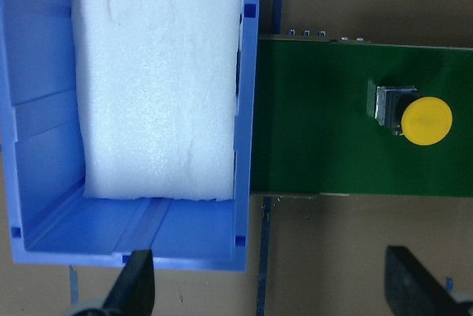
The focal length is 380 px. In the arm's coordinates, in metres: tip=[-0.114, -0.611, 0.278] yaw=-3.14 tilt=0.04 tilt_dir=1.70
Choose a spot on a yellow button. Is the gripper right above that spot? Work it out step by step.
Yellow button: pixel (428, 116)
Spot straight below the gripper: (252, 163)
Gap right in the image ≈ 0.137 m
Gap up in the image ≈ 0.037 m
Image right, in the arm's axes = (cos(yaw), sin(yaw)) = (cos(-3.14), sin(-3.14)) = (-1.000, -0.002)
Image up, in the arm's axes = (-sin(yaw), cos(yaw)) = (0.002, -1.000)
Move = gap right * image right + gap up * image up = 0.137 * (-1.000, -0.002) + 0.037 * (0.002, -1.000) = (-0.137, -0.037) m
New position = tip + move = (-0.114, -0.611) + (-0.137, -0.037) = (-0.251, -0.648) m
Length of the move = sqrt((-0.137)^2 + (-0.037)^2) = 0.142 m
Lined up (within 0.02 m)? 0.142 >= 0.02, so no
